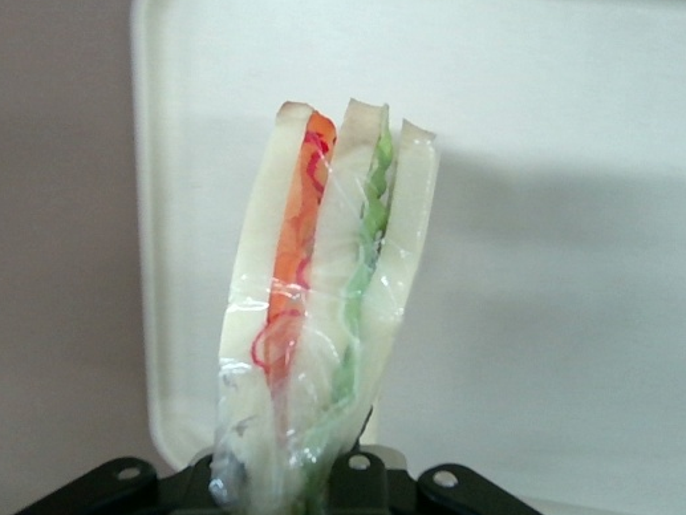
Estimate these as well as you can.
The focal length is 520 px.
the tray at [588, 198] distance to camera: 22.0 centimetres
camera-nearest of point [67, 126] and the sandwich at [324, 317]: the sandwich at [324, 317]
proximity winner point [284, 344] vs point [658, 35]: point [284, 344]
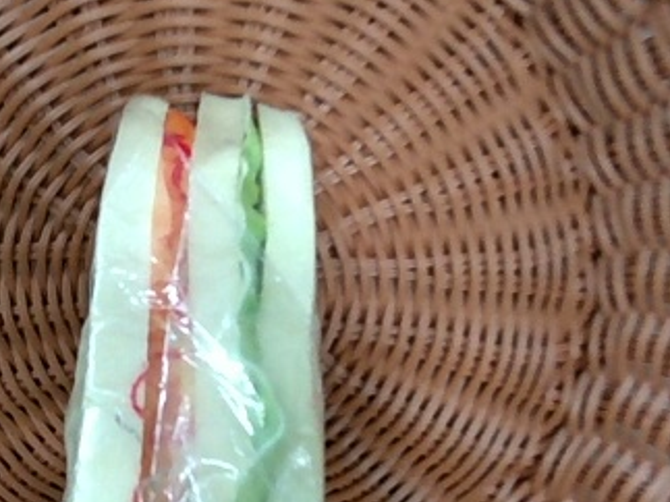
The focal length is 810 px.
the sandwich at [198, 395] distance to camera: 15.5 centimetres
camera-nearest of point [473, 287] and point [164, 245]: point [164, 245]
proximity winner point [505, 384] vs point [278, 196]: point [278, 196]
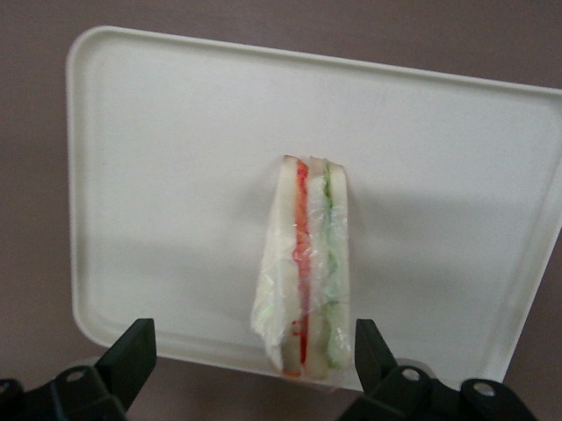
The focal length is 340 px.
the tray at [176, 175] distance to camera: 27.1 centimetres
camera-nearest of the sandwich at [306, 281] and point [195, 114]: the sandwich at [306, 281]
proximity winner point [0, 271] vs point [497, 172]: point [497, 172]
